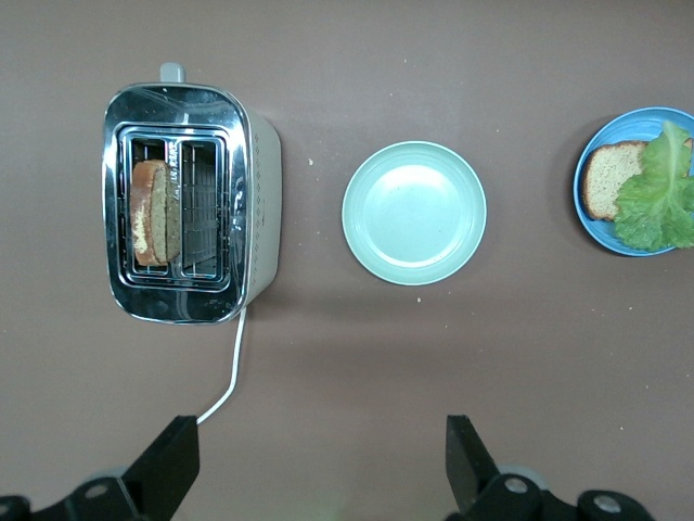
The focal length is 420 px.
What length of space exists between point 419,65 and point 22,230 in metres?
0.631

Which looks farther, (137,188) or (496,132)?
(496,132)

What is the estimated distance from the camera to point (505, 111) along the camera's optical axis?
0.578m

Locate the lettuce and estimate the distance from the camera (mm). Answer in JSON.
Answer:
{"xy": [659, 190], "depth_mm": 546}

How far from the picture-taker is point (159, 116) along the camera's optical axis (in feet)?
1.349

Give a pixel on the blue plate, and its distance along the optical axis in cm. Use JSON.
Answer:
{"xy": [582, 207], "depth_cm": 58.1}

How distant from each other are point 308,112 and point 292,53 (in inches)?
3.18

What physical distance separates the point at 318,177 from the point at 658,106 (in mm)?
466

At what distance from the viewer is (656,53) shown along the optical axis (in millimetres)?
561

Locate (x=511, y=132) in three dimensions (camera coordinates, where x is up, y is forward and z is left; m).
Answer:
(0.184, 0.583, -0.224)

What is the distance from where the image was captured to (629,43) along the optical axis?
56.0 centimetres

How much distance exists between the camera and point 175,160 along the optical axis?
42.3cm

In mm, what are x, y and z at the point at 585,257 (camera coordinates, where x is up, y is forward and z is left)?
(11, 608, -341)

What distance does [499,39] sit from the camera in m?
0.563

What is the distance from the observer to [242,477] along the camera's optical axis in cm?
68.3

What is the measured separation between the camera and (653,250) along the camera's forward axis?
1.886 ft

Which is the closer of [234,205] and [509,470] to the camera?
[234,205]

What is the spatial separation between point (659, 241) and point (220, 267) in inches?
22.50

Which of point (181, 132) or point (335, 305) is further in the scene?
point (335, 305)
